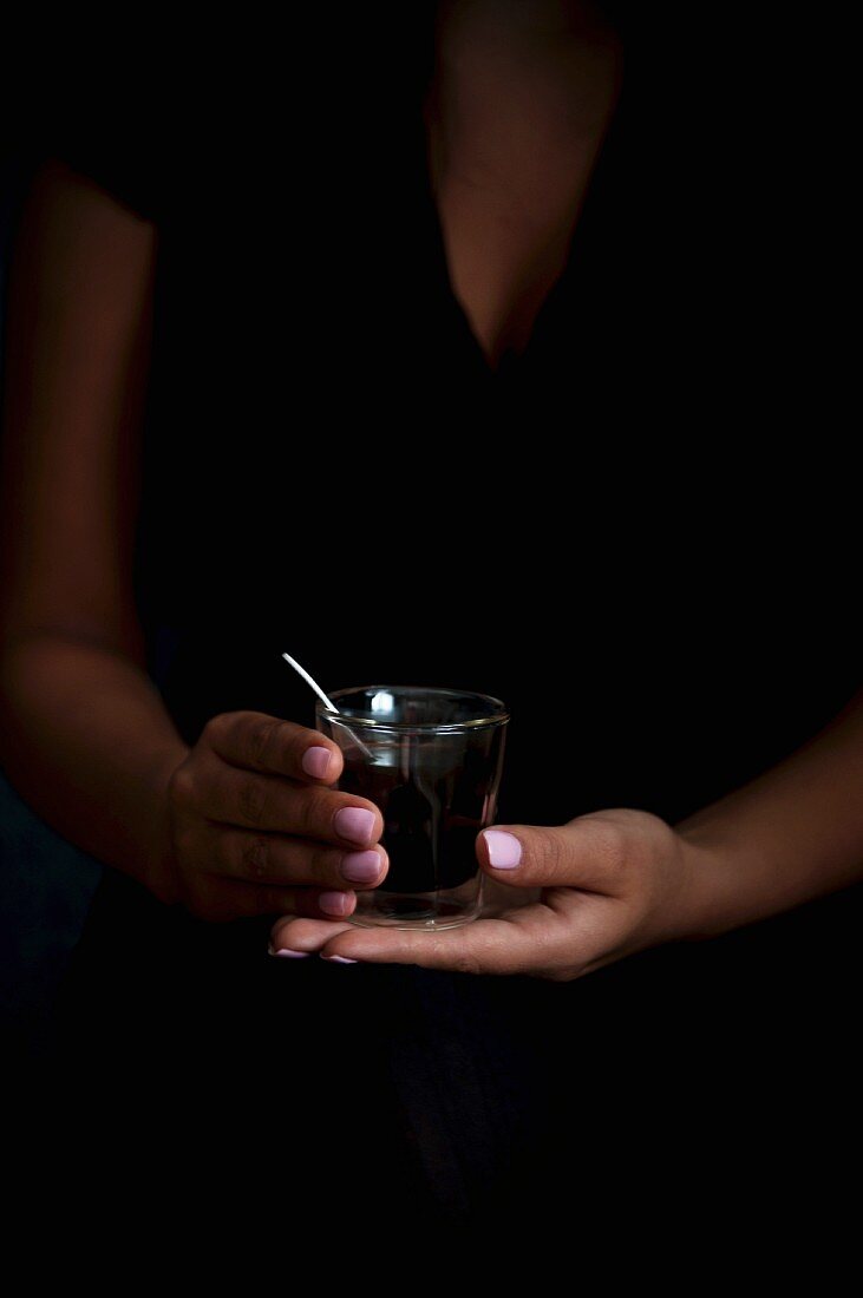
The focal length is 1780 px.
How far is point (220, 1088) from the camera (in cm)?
69.3
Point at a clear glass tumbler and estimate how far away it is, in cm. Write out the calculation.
Position in the image: (420, 794)
Endpoints: (410, 686), (436, 926)
Size in the image = sqrt((436 - 410)^2 + (926 - 686)^2) = 241 px
Physical size: about 9.0 cm
Depth = focal length * physical size / size in the image = 1780 * 9.0 / 241 = 66.5 cm
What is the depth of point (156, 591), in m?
0.921
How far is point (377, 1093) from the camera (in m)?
0.643
